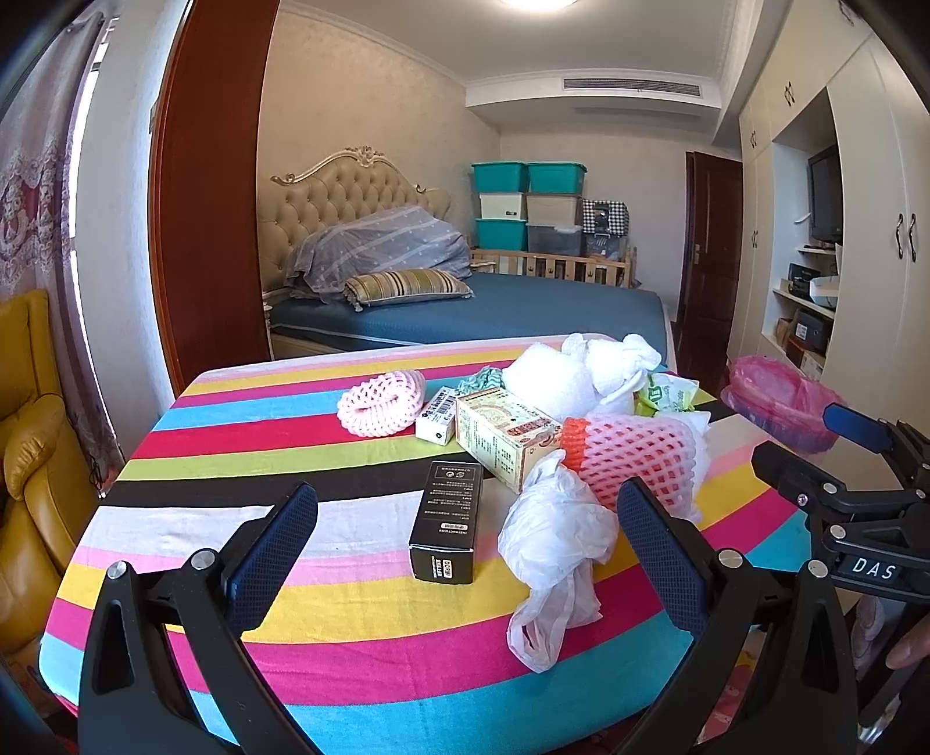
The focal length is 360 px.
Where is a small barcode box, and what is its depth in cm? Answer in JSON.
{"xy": [437, 420], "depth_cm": 35.1}
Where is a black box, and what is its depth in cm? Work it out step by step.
Location: (447, 517)
Endpoints: (415, 518), (476, 525)
Apparent span = sqrt((476 - 415)^2 + (525 - 518)^2) = 61 px
Real span: about 3.8 cm
Depth = focal length * real span / apparent span = 360 * 3.8 / 61 = 22.4 cm
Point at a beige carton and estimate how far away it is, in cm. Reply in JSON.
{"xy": [505, 434], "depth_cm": 28.5}
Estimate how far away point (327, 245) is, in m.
1.67
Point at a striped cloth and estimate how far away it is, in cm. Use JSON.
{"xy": [376, 659], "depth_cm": 15.4}
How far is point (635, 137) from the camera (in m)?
3.13
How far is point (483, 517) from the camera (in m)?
0.27
